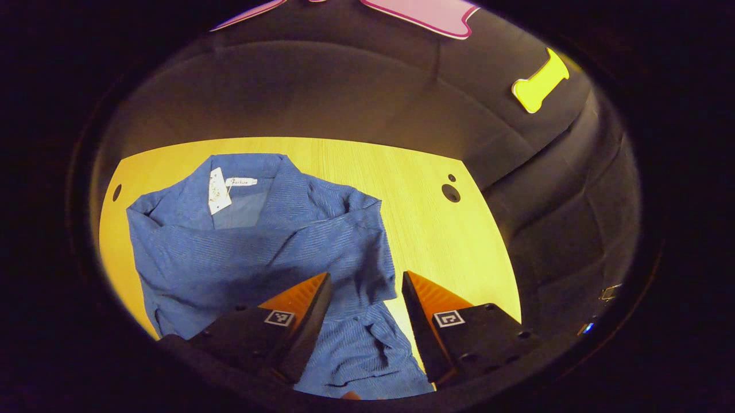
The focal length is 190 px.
more remote of the spot at <218, 244> and the spot at <232, 172>: The spot at <232, 172>.
farther one between the spot at <271, 303> and the spot at <323, 205>: The spot at <323, 205>.
the spot at <306, 292> distance from lens: 4.2 inches.
range to the spot at <431, 300>: 3.7 inches.
